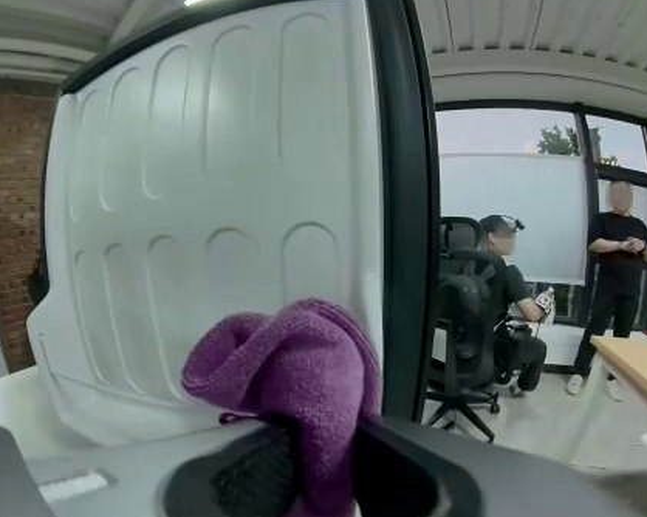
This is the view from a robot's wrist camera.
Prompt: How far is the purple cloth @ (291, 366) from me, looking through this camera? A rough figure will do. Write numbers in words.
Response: Eighty millimetres

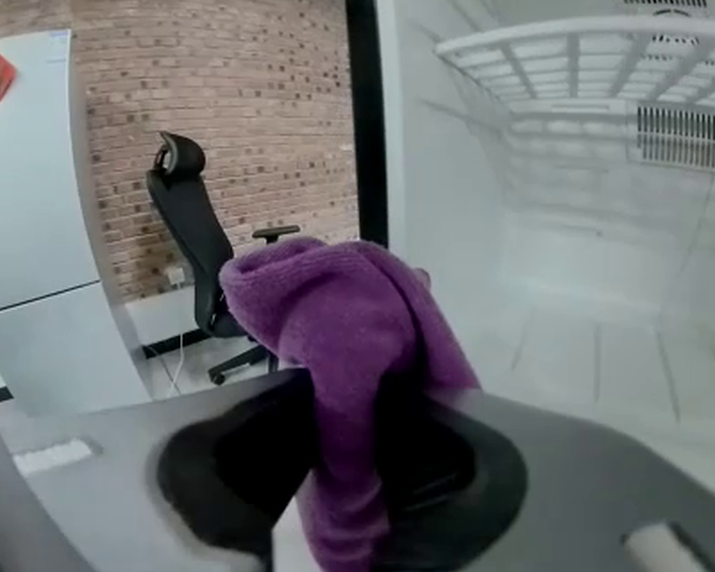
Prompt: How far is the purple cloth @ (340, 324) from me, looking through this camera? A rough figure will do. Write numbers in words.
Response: Eighty-seven millimetres

